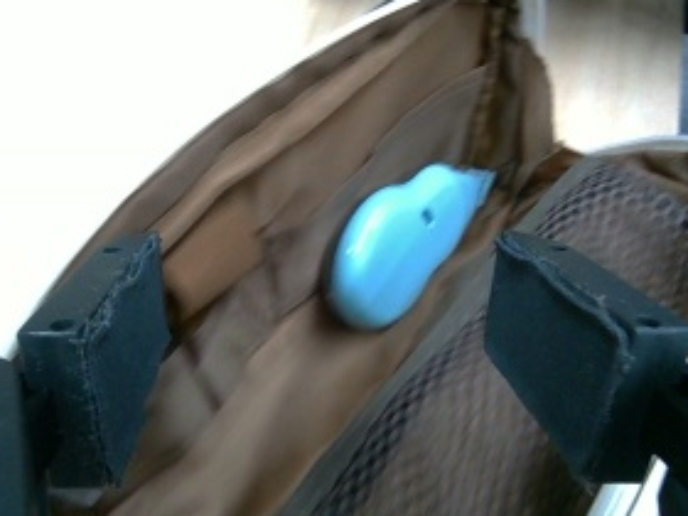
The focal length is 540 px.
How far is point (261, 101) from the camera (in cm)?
11.7
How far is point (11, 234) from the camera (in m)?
0.219
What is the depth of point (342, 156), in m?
0.152
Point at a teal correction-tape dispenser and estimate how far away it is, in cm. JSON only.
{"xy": [409, 222], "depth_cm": 18.5}
